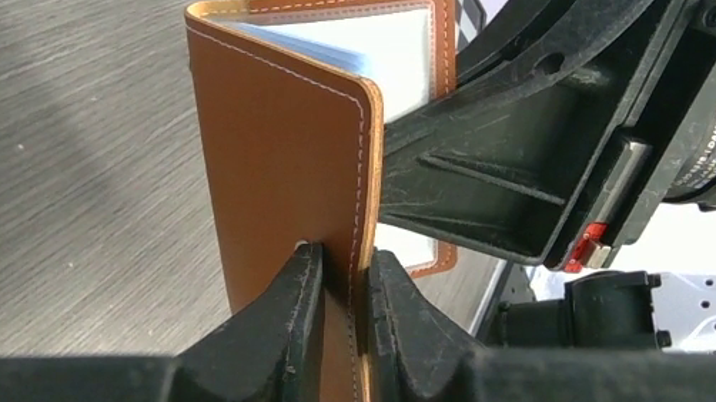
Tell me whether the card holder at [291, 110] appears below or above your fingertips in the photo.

above

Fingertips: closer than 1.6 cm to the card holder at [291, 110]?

no

